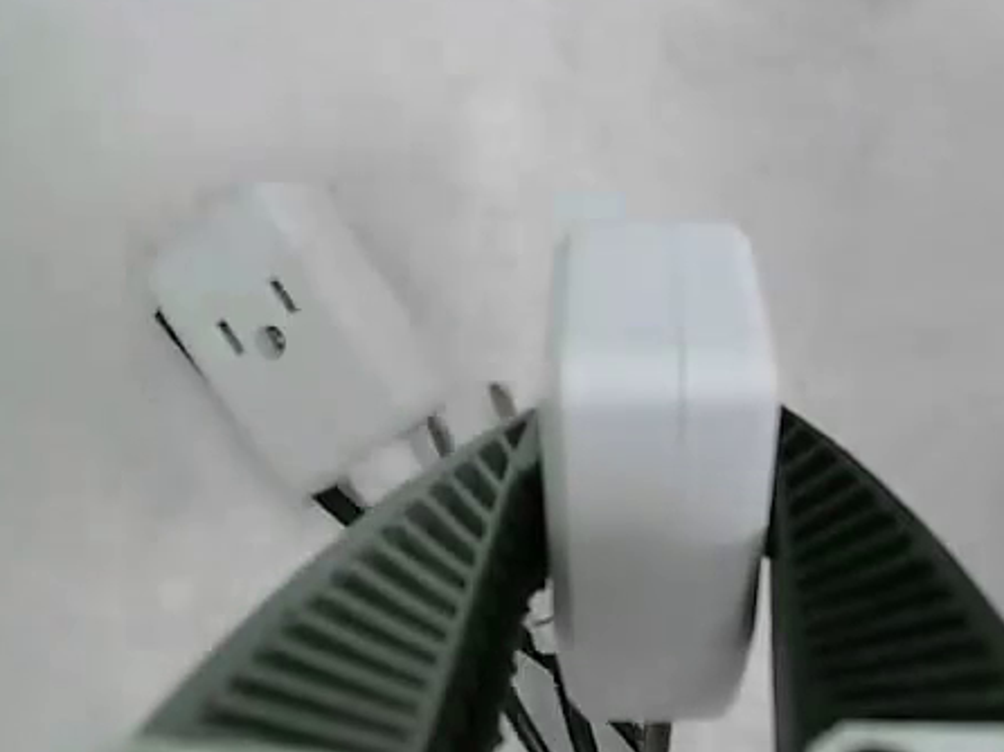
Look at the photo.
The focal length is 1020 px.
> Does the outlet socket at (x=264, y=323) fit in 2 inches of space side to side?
yes
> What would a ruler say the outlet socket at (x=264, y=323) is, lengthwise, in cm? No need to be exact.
about 5 centimetres
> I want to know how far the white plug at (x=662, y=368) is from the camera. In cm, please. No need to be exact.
about 10 centimetres
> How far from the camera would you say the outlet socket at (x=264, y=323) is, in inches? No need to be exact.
about 7 inches
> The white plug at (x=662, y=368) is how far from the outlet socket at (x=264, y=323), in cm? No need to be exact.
about 9 centimetres
